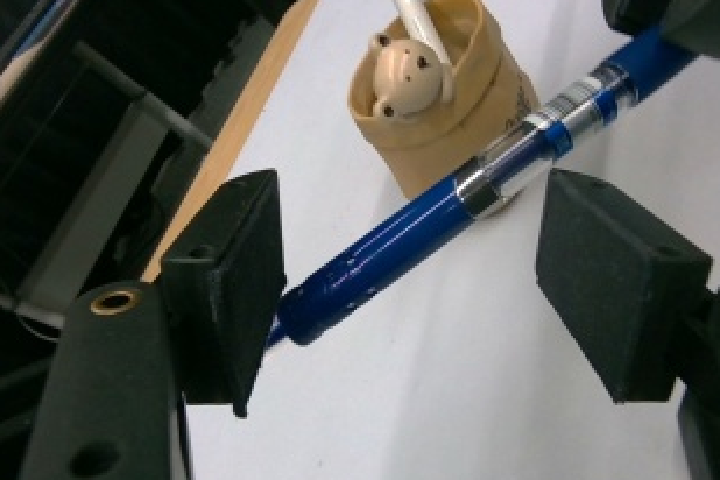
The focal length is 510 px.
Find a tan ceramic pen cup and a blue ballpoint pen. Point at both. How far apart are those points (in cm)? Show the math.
Tan ceramic pen cup: at (427, 143), depth ≈ 21.8 cm
Blue ballpoint pen: at (637, 71), depth ≈ 10.1 cm
Difference across the image ≈ 3.0 cm
Depth difference = 21.8 - 10.1 = 11.7 cm
Distance = sqrt(difference across the image^2 + depth difference^2) = sqrt(3.0^2 + 11.7^2) = 12.1 cm
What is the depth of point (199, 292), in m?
0.07
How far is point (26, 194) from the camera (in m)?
1.80
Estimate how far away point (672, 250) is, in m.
0.07
